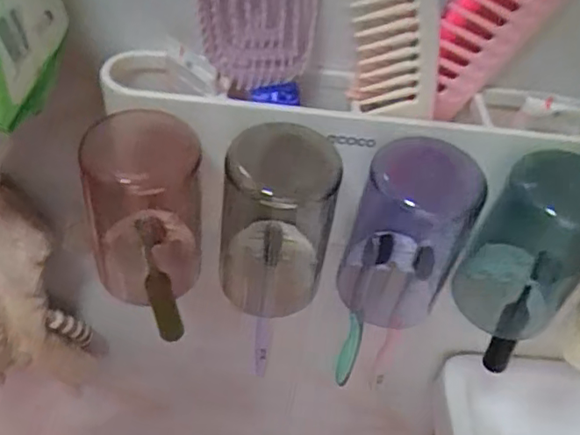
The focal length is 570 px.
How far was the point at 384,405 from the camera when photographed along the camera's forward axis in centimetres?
68.5

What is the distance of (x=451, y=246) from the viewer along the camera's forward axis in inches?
13.63

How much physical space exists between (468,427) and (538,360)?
0.340 ft

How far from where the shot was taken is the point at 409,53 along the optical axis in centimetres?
32.2

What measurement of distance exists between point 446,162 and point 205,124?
0.137m

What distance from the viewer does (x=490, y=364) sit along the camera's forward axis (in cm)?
44.9

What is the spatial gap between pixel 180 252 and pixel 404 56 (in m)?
0.191

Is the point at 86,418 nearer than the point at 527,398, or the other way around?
the point at 527,398

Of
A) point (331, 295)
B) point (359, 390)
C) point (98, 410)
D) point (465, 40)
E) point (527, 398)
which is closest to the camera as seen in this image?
point (465, 40)

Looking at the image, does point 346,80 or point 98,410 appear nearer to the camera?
point 346,80

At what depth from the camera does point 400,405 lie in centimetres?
68.4

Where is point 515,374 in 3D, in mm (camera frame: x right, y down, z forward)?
(233, 163, 593)

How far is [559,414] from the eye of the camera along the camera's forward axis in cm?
59.0

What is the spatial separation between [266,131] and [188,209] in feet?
0.244

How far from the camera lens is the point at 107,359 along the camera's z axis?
0.630 metres

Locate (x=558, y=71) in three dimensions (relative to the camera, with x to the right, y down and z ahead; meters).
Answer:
(0.170, -0.092, 0.363)

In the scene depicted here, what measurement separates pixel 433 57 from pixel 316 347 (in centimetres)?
35.5

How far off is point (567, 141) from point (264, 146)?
0.595 ft

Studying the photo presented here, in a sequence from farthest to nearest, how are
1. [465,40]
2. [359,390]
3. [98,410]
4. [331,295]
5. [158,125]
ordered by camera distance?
[98,410] → [359,390] → [331,295] → [465,40] → [158,125]

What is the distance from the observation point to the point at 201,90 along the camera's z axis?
34.2cm

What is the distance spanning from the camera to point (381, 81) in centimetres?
33.3

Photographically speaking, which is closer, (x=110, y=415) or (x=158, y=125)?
(x=158, y=125)

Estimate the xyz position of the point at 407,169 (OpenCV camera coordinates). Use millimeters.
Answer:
(65, -26, 316)
